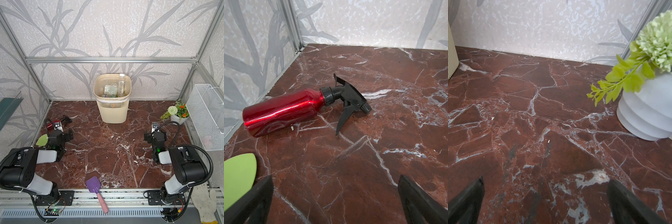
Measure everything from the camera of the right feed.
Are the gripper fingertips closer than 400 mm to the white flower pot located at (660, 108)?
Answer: yes
